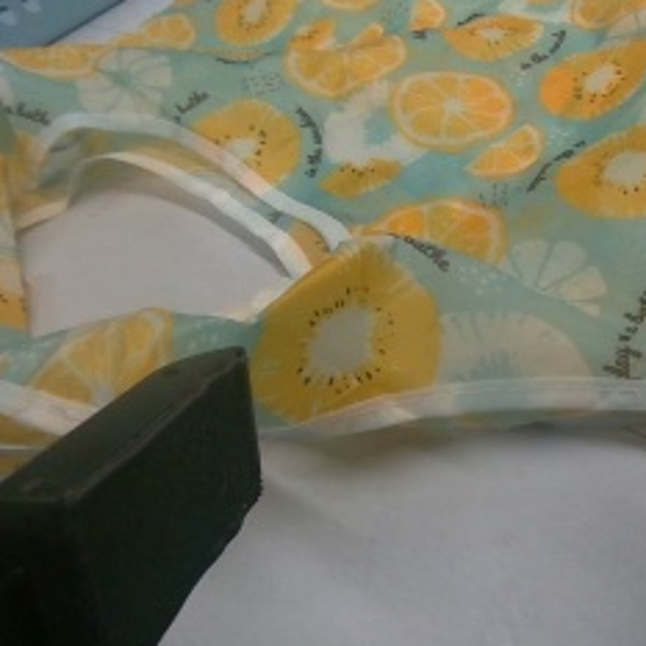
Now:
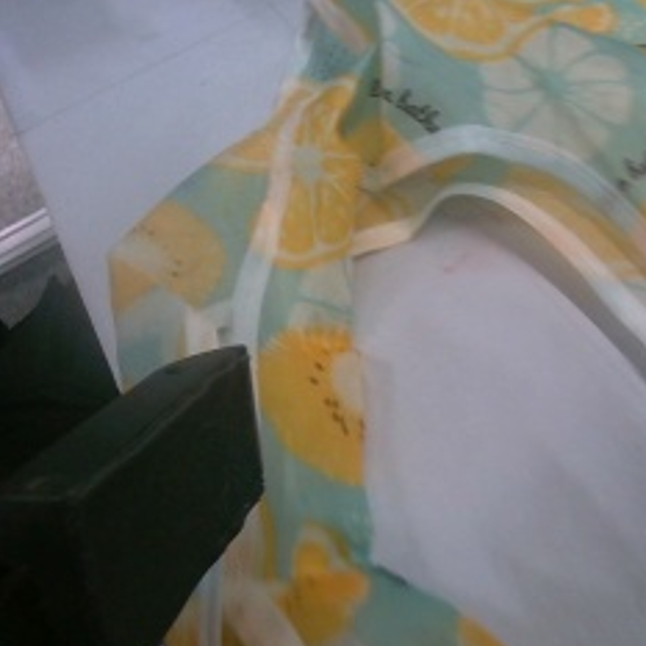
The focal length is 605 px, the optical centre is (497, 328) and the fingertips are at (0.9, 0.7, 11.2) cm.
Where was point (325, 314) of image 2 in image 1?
out of view
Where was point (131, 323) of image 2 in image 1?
out of view
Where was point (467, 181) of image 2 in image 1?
[91, 156]
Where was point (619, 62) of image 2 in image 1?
[164, 55]
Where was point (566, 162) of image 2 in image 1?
[146, 121]
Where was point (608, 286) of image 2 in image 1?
[185, 180]
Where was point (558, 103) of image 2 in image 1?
[130, 88]
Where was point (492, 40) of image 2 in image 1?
[81, 65]
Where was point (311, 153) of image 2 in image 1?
out of view
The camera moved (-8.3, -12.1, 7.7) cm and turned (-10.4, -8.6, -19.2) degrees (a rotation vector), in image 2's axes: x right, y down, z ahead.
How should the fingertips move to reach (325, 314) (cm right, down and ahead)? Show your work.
Match in image 1: out of view, so can't triangulate
Estimated depth ~ 15.2 cm
Right of the camera = (x - centre x) * depth / focal length = (325 - 497) * 15.2 / 605 = -4.3 cm
Down from the camera = (y - centre y) * depth / focal length = (314 - 328) * 15.2 / 605 = -0.4 cm
From the fingertips = (right, down, depth) - fingertips = (-4.3, -0.4, 15.2) - (0.9, 0.7, 11.2) = (-5.2, -1.1, 4.0) cm
If I closed now, would that point be between the fingertips? no
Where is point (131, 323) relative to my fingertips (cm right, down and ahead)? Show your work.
Match in image 1: out of view, so can't triangulate
Estimated depth ~ 13.8 cm
Right of the camera = (x - centre x) * depth / focal length = (131 - 497) * 13.8 / 605 = -8.3 cm
Down from the camera = (y - centre y) * depth / focal length = (323 - 328) * 13.8 / 605 = -0.1 cm
From the fingertips = (right, down, depth) - fingertips = (-8.3, -0.1, 13.8) - (0.9, 0.7, 11.2) = (-9.2, -0.8, 2.6) cm
If I closed now, would that point be between the fingertips? no
